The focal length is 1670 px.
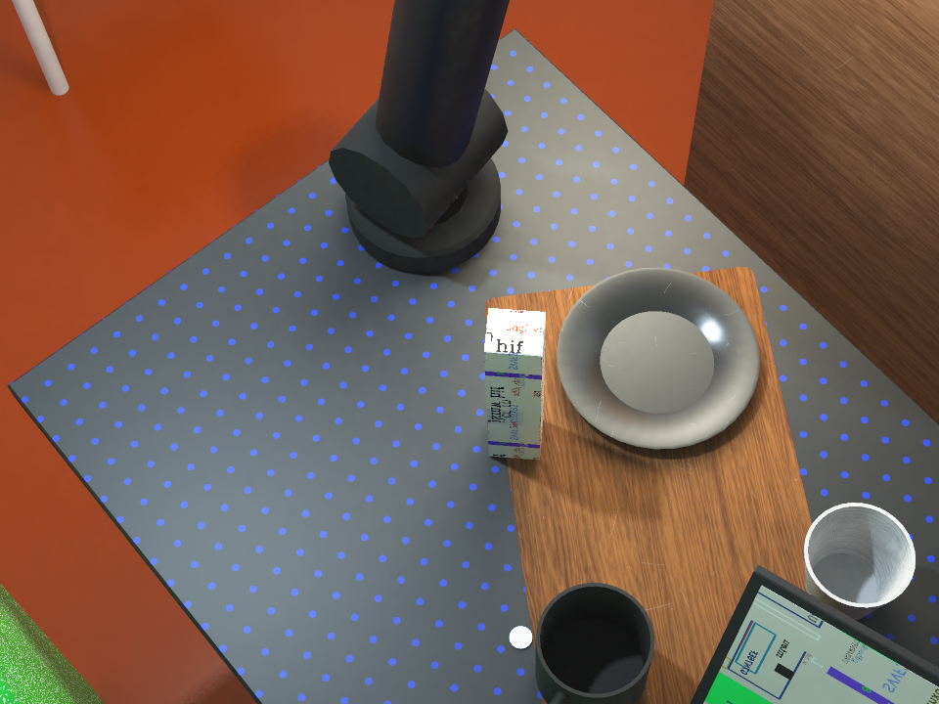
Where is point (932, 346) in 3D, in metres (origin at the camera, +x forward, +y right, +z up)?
(2.009, 0.558, 0.006)

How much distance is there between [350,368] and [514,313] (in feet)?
0.84

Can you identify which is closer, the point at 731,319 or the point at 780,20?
the point at 731,319

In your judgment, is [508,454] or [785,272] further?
[785,272]

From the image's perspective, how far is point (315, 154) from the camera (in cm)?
250.4

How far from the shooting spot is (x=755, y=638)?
119.3 cm

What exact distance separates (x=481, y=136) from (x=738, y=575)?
42.9 cm

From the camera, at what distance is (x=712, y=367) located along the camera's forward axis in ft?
4.79

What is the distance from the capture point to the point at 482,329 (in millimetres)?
1488

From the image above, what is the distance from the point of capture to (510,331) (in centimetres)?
125.7

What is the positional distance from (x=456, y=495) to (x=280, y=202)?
0.34m

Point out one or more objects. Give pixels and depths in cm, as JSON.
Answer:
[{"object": "plate", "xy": [657, 358], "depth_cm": 146.4}, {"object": "cup", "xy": [858, 558], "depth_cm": 137.8}]

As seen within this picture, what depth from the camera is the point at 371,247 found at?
4.942ft

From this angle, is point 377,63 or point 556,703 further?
point 377,63

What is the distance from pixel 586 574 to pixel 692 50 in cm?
137.4

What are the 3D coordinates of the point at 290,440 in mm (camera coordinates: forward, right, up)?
(1445, -156, -77)

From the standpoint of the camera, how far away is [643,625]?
4.243 ft

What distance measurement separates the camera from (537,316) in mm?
1262
